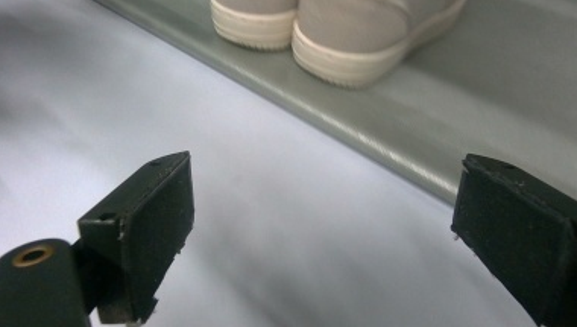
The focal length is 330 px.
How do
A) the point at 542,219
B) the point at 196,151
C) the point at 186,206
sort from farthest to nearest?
the point at 196,151
the point at 186,206
the point at 542,219

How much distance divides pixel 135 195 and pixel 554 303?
8.8cm

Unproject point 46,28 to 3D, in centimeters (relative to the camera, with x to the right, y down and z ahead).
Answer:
(-15.7, -8.8, 21.2)

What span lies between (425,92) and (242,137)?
0.109m

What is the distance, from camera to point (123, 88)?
0.594 feet

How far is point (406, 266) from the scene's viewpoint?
0.128 m

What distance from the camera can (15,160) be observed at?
0.150m

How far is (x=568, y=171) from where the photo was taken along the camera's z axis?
0.158 meters

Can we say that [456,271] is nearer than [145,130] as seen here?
Yes

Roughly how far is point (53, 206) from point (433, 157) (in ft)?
0.555

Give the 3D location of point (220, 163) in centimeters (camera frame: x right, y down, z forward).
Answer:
(-3.1, 0.0, 15.4)

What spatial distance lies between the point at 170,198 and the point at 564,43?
0.280m

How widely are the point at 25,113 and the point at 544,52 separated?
314 mm

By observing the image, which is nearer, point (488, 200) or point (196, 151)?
point (488, 200)

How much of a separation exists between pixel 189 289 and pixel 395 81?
0.506 ft

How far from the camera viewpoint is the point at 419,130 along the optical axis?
169 mm

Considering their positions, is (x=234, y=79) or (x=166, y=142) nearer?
(x=166, y=142)

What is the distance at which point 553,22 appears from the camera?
243 millimetres

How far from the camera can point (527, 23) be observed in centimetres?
24.0

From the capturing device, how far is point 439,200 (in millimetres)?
147

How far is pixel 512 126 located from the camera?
17.4 centimetres

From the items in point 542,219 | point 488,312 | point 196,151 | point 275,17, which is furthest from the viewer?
point 275,17

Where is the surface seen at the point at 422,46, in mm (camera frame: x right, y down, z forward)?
(89, -78, 216)
